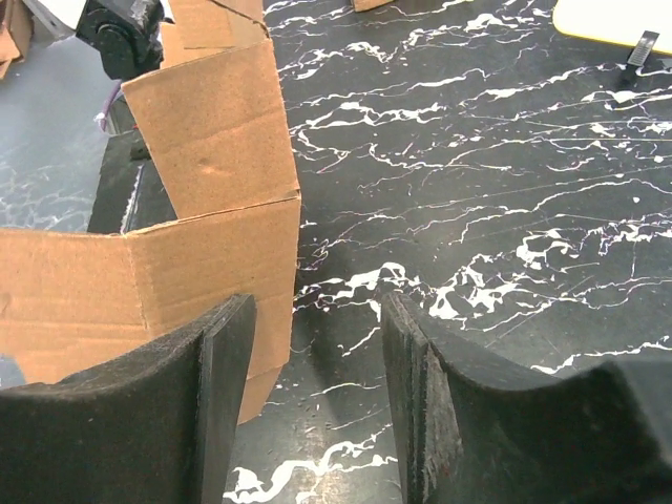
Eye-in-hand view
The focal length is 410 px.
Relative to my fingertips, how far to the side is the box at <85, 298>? 0.072 m to the left
